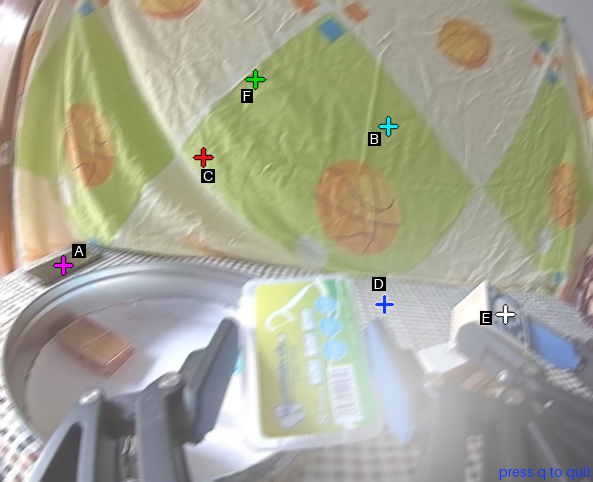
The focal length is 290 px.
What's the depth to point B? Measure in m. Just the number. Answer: 0.428
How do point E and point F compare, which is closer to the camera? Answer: point E
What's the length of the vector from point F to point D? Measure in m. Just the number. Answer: 0.409
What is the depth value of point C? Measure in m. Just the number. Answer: 0.441
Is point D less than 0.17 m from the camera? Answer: No.
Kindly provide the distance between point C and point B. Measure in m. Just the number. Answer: 0.308
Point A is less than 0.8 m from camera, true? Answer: Yes.
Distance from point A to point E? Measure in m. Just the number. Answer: 0.561
